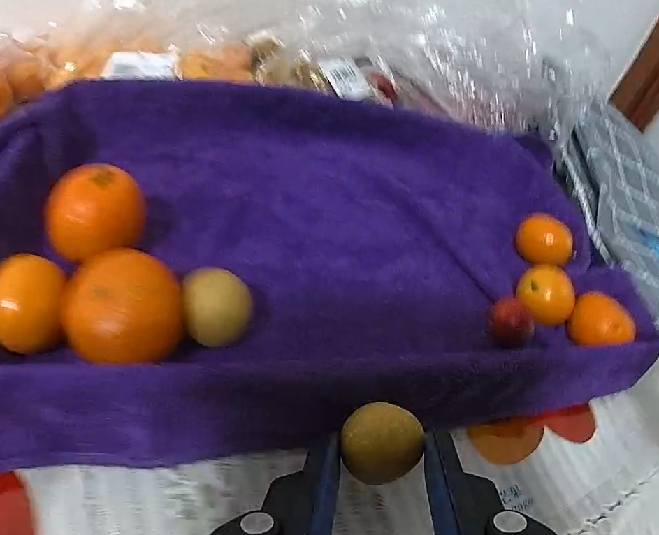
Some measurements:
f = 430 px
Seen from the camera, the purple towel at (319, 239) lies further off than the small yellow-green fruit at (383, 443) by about 0.10 m.
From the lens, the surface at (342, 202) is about 0.24 m away.
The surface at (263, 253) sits 0.20 m from the camera.
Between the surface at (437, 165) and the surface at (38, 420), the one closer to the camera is the surface at (38, 420).
